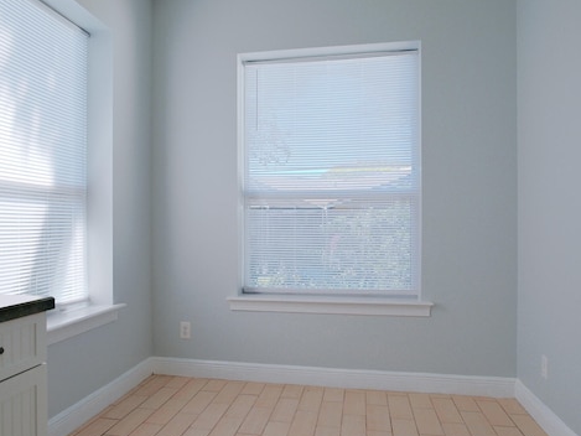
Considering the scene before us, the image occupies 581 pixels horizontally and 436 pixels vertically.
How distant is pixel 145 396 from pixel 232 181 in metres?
1.54

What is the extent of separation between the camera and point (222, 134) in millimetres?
3389

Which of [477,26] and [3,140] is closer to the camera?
[3,140]

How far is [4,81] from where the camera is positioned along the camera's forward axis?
2.16 metres

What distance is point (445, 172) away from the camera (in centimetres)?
319

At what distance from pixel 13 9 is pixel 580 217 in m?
2.85

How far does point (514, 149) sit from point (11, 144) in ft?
9.49

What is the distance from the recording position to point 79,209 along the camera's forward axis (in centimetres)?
284

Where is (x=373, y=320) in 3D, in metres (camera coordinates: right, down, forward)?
(0.54, 0.68, 3.24)

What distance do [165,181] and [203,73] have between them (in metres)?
0.82

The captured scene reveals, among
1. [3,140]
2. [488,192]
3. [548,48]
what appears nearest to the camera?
[3,140]

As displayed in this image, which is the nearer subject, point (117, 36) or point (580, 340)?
point (580, 340)

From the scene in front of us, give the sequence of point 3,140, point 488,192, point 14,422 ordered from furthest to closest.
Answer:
point 488,192, point 3,140, point 14,422

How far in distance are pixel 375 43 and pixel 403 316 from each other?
1.80 metres

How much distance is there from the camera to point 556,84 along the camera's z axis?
8.44ft

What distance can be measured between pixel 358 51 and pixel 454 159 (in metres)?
0.97

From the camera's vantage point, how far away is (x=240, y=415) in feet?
9.01

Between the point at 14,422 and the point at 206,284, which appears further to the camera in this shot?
the point at 206,284

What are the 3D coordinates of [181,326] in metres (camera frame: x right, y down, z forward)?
(-0.79, 0.79, 3.43)

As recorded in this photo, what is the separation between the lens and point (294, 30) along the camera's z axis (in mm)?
3310

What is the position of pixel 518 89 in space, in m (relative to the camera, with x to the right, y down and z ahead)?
(1.40, -0.79, 3.11)

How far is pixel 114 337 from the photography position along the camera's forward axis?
2.91 meters

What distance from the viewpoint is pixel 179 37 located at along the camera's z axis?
3.44 m
